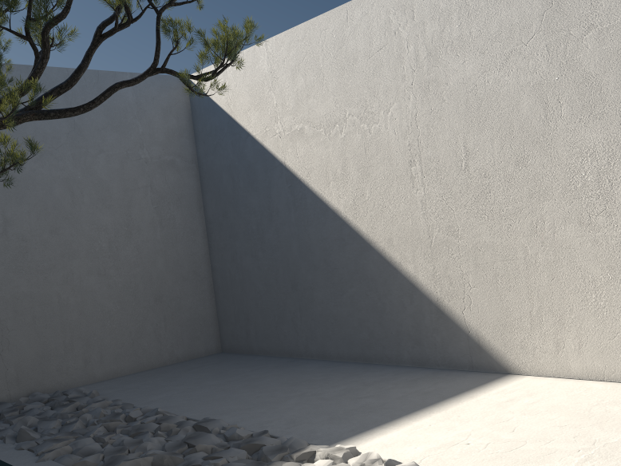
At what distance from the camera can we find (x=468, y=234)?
4.74 meters

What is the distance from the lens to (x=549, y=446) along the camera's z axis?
308cm

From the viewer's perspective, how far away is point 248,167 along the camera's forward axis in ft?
21.1

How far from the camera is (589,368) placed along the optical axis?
4.17 m

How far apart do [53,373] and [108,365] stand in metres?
0.49

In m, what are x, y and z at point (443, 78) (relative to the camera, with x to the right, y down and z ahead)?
(0.89, -1.03, 4.79)

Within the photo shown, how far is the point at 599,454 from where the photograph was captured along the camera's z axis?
291 cm

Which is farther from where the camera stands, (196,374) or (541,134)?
(196,374)

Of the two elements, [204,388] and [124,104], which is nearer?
[204,388]

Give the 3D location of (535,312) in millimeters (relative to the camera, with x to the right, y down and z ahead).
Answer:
(1416, 499, 4399)

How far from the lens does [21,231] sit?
19.2ft

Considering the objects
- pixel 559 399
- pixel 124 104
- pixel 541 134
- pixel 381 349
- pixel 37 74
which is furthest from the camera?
pixel 124 104

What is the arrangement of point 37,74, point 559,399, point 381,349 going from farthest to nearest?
point 381,349, point 559,399, point 37,74

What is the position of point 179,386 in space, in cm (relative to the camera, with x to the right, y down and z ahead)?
(-103, 121, 550)

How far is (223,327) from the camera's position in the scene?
6982 millimetres

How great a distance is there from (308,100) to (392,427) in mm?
3003

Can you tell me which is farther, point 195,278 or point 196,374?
point 195,278

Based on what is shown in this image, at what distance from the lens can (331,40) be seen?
18.1 ft

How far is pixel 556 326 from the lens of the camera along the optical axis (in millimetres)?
4303

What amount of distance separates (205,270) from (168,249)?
46 cm

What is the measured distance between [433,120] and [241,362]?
2.80 metres

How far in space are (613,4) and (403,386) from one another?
2575 millimetres

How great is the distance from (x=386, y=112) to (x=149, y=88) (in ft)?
8.70
